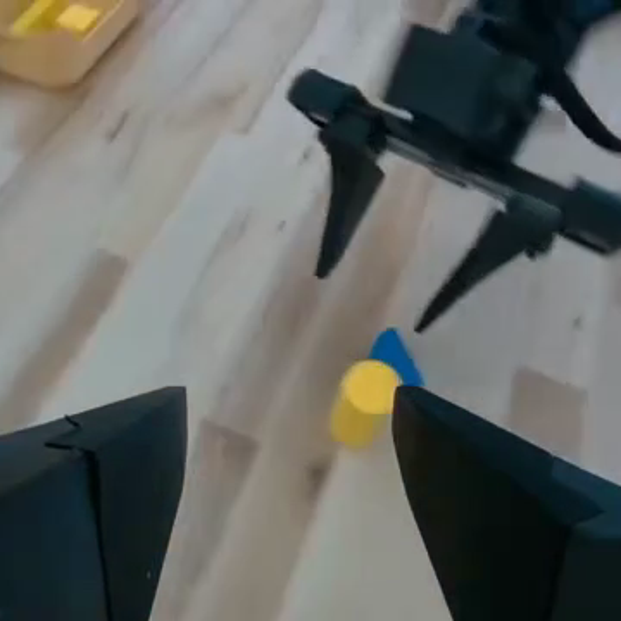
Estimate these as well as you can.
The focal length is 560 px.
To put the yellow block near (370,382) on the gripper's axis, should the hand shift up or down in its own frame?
Down
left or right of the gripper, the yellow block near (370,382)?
Right
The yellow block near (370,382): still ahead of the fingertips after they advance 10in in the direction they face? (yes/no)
No
